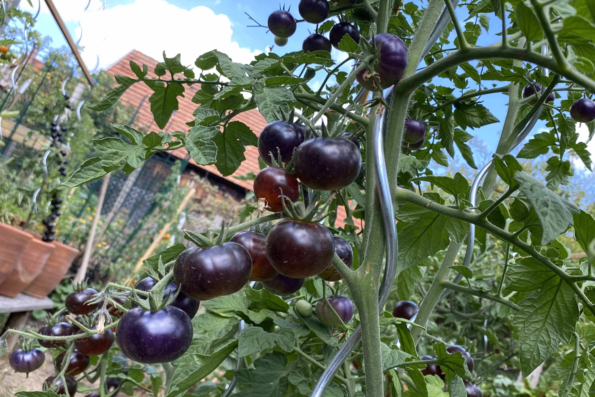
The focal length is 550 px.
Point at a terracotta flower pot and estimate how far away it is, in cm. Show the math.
Pixel: (52, 271)
Edges: (33, 296), (71, 247)
Size in the image = √((71 - 33)² + (296 - 247)²) = 62 px
Physical size ≈ 18.6 cm
Distance from the camera = focal length · physical size / size in the image = 550 · 18.6 / 62 = 165.0 cm
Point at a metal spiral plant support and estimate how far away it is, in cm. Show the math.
Pixel: (479, 178)
Edges: (437, 302), (545, 45)
Size in the image = √((545 - 437)² + (302 - 45)²) = 279 px
Physical size ≈ 30.2 cm
Distance from the camera = focal length · physical size / size in the image = 550 · 30.2 / 279 = 59.5 cm
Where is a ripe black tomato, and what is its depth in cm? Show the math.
Pixel: (212, 270)
Edges: (174, 277), (252, 263)
Size in the image = √((252 - 174)² + (277 - 263)²) = 79 px
Physical size ≈ 5.2 cm
Distance from the camera = focal length · physical size / size in the image = 550 · 5.2 / 79 = 36.2 cm
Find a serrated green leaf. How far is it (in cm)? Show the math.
Pixel: (544, 322)
Edges: (523, 374), (563, 282)
Size in the image = √((563 - 523)² + (374 - 282)²) = 100 px
Physical size ≈ 8.3 cm
Distance from the camera = focal length · physical size / size in the image = 550 · 8.3 / 100 = 45.6 cm
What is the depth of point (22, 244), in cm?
146.2
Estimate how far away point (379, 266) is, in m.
0.422
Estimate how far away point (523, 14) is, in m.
0.349
